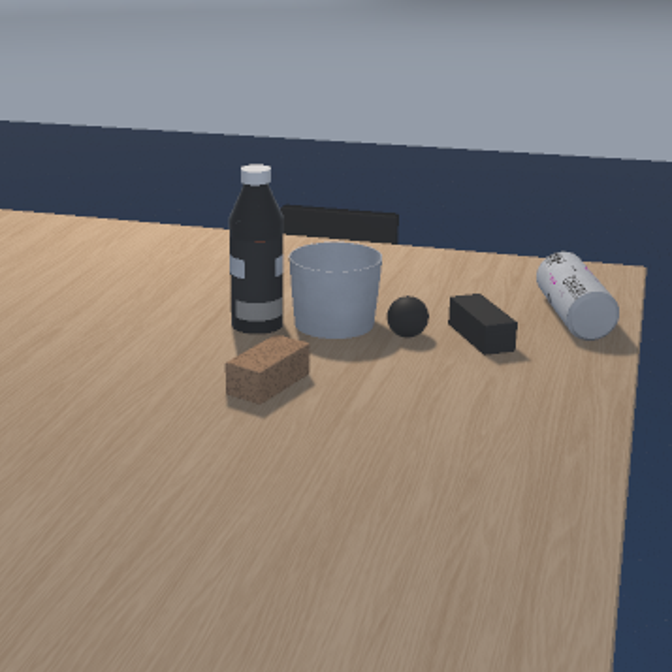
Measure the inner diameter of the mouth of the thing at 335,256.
about 3.7 inches
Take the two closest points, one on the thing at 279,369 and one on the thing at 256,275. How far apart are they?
about 3.2 inches
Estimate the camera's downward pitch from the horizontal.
about 23°
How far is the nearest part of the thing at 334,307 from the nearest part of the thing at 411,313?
about 0.6 inches
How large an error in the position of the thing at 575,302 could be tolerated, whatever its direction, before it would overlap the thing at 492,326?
about 2.4 inches
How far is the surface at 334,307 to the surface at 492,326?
about 6.2 inches
